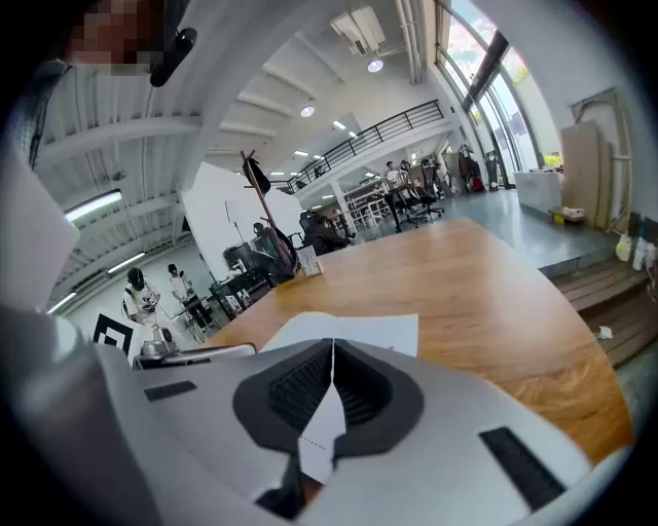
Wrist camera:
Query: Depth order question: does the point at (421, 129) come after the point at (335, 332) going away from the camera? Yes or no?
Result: Yes.
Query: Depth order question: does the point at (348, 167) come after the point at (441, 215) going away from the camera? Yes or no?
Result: Yes.
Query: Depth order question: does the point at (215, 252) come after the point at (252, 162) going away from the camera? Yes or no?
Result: Yes.
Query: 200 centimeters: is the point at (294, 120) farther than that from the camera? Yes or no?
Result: Yes.
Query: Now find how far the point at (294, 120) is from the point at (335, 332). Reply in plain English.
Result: The vector from the point at (335, 332) to the point at (294, 120) has a length of 612 centimeters.
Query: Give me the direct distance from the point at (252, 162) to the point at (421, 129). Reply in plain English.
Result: The estimated distance from the point at (421, 129) to the point at (252, 162) is 567 centimeters.
